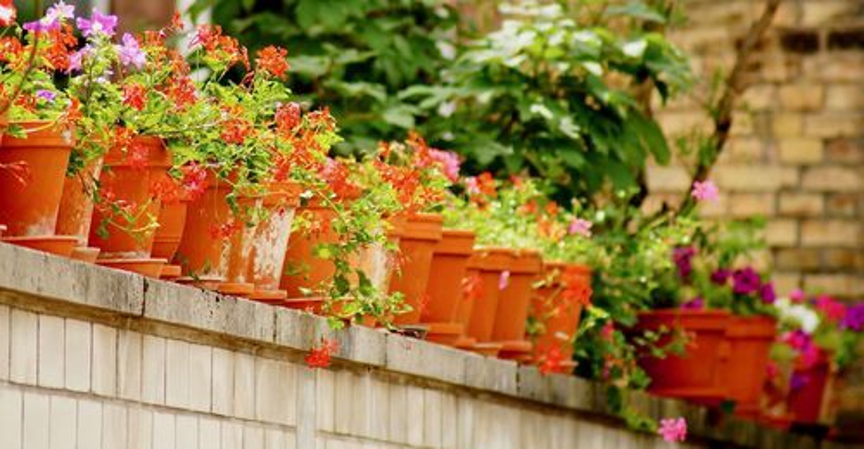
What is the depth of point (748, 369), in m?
14.346
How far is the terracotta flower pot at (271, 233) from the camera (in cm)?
860.9
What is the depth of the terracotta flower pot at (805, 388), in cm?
1680.7
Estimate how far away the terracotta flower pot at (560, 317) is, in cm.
1158.5
